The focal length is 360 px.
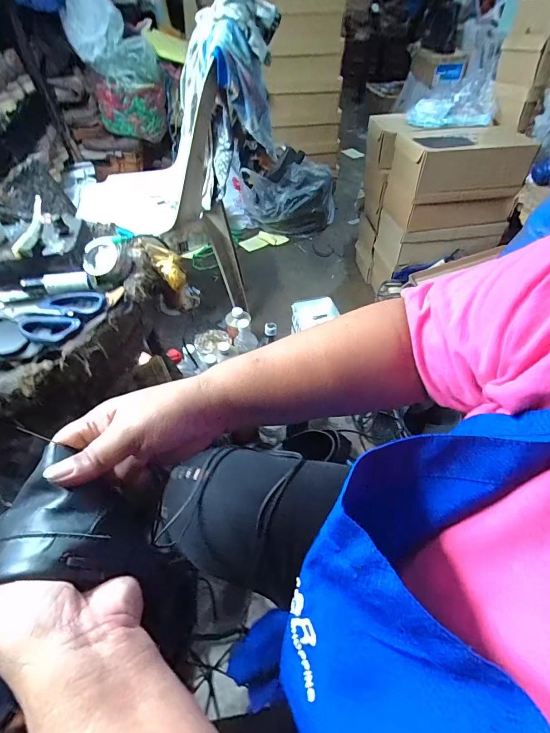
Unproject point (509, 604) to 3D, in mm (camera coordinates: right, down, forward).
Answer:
(101, 102, 156)

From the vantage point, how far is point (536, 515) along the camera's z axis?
16.0 centimetres

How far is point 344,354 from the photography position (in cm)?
28.6

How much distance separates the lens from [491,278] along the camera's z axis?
0.24 meters

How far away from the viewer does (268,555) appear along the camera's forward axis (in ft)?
1.20

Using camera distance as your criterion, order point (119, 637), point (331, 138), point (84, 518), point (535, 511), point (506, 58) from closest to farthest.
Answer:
point (535, 511)
point (119, 637)
point (84, 518)
point (506, 58)
point (331, 138)

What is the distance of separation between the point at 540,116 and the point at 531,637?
1.28m

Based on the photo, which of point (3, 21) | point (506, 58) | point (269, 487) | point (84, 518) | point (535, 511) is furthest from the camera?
point (3, 21)

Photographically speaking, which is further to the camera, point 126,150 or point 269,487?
point 126,150

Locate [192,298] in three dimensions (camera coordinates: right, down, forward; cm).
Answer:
(-13.3, -11.0, 58.7)

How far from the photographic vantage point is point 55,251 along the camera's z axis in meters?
0.45

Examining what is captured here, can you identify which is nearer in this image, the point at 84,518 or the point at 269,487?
the point at 84,518

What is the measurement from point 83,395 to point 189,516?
18.6cm

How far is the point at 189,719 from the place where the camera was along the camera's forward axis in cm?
18.5

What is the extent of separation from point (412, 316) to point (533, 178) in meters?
0.99

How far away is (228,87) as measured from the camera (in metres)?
0.72

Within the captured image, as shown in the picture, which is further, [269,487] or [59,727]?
[269,487]

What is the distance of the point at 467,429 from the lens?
235 mm

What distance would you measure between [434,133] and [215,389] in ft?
3.53

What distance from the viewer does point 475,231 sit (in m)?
1.06

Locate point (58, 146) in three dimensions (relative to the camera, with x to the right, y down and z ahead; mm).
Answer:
(-816, -832, 1371)

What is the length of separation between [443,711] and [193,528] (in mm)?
301

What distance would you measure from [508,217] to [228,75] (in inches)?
33.15
